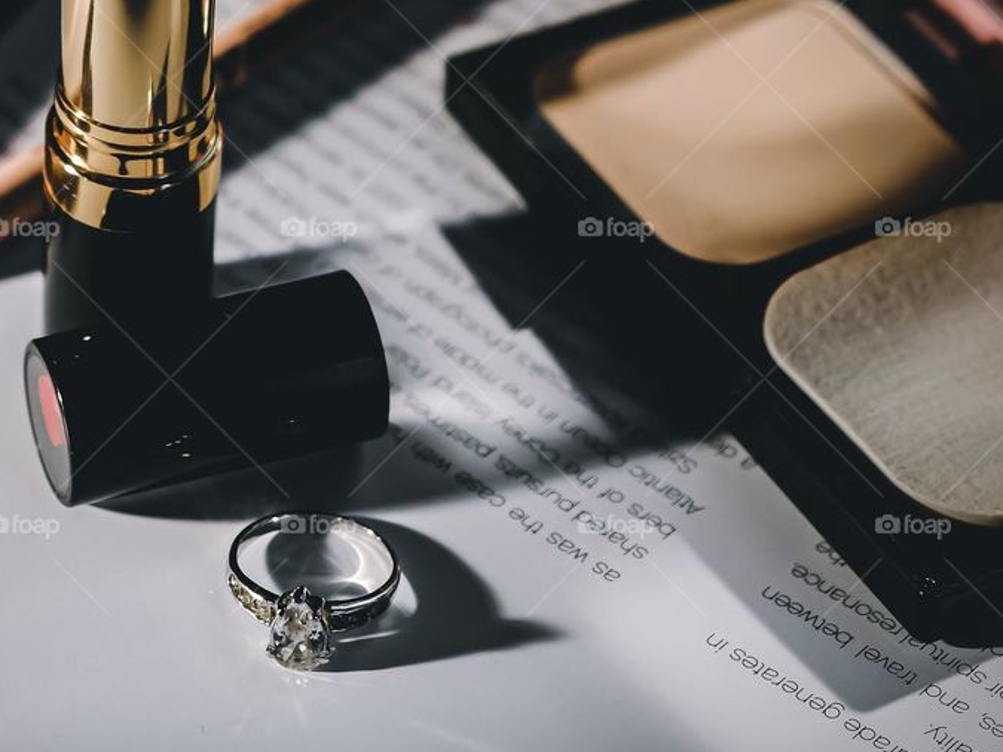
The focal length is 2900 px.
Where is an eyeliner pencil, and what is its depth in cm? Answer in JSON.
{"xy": [234, 66], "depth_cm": 39.5}
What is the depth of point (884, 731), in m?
0.330
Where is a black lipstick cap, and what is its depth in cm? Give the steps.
Pixel: (207, 391)
Edges: (36, 428), (382, 349)
Span in the image = sqrt((382 - 36)^2 + (428 - 349)^2) = 355 px
Actual span: about 4.2 cm
Distance = focal length * actual span / span in the image = 2900 * 4.2 / 355 = 34.3 cm
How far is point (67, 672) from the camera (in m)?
0.328
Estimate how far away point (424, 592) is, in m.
0.338
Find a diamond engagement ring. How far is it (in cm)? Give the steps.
Pixel: (305, 604)
Edges: (260, 621), (387, 541)
Span in the image = sqrt((387 - 260)^2 + (621 - 541)^2) = 150 px
Actual span: about 1.7 cm
Distance = focal length * actual span / span in the image = 2900 * 1.7 / 150 = 32.9 cm
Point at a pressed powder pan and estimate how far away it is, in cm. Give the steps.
Pixel: (754, 127)
Edges: (538, 104), (960, 149)
Span in the image = sqrt((960 - 538)^2 + (149 - 104)^2) = 424 px
Actual span: about 5.6 cm
Distance = focal length * actual span / span in the image = 2900 * 5.6 / 424 = 38.3 cm
